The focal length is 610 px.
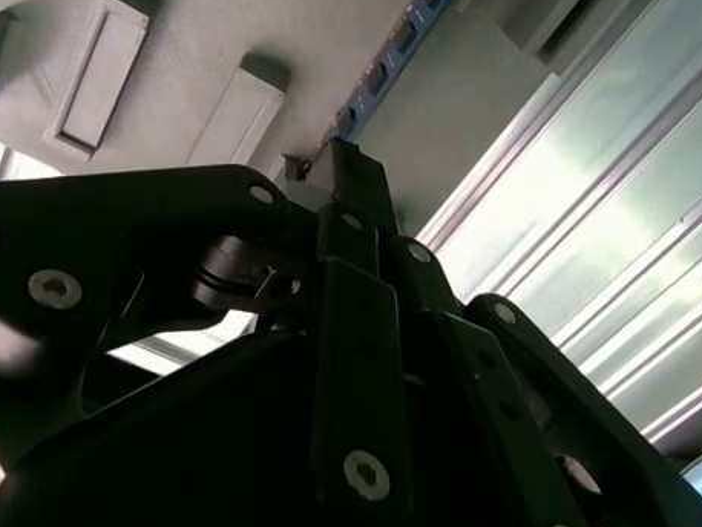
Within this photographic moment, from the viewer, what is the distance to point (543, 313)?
269 mm

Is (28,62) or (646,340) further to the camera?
(646,340)

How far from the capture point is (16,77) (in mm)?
194

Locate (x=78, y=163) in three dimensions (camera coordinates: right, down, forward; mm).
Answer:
(-101, -37, 215)

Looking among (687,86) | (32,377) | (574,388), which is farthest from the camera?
(687,86)

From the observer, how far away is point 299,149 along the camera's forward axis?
0.703 ft

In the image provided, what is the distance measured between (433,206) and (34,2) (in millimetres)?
154

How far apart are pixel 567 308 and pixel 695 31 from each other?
0.118 metres

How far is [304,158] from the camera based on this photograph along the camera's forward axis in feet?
0.710

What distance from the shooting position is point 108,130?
207mm

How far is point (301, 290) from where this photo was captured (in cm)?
10.9

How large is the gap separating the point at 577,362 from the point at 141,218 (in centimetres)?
24.2

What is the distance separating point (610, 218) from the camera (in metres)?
0.242

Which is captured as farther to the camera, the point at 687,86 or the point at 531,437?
the point at 687,86

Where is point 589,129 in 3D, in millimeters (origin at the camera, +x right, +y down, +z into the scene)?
(84, -48, 219)

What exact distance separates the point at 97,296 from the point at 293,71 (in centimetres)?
14.1

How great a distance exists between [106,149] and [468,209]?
13.8 cm

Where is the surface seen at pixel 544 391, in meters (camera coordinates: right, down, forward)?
(0.034, 0.023, 0.113)

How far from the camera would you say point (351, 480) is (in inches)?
2.56

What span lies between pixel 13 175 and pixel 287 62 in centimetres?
12.0

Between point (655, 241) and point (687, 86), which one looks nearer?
point (687, 86)

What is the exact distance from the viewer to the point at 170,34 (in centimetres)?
18.8

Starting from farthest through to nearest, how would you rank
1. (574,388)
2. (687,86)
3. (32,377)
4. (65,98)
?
(687,86)
(65,98)
(574,388)
(32,377)
